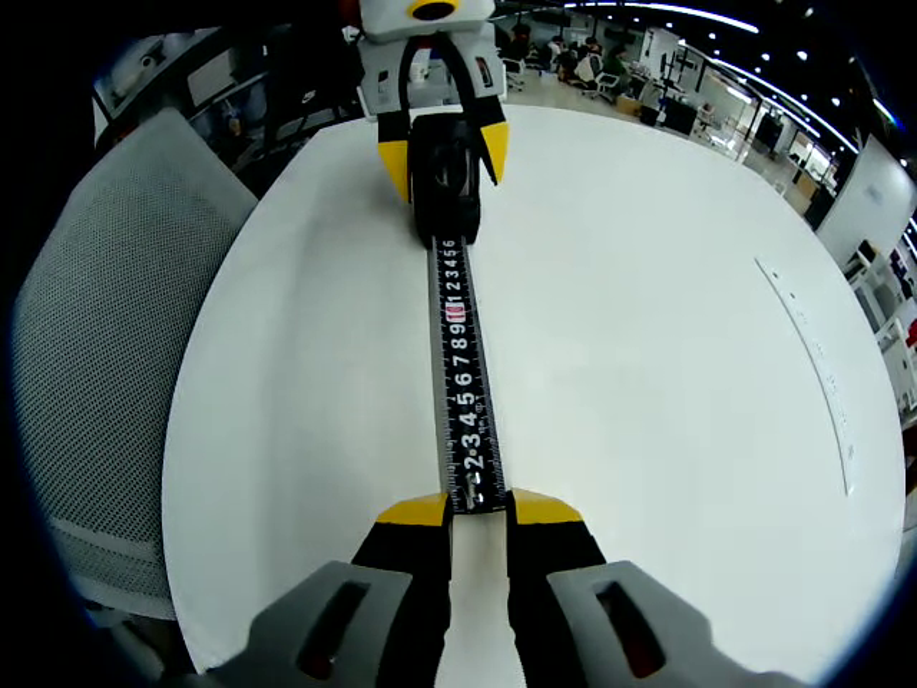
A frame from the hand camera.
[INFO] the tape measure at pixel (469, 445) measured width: 0.02 m
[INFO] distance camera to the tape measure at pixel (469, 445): 0.13 m
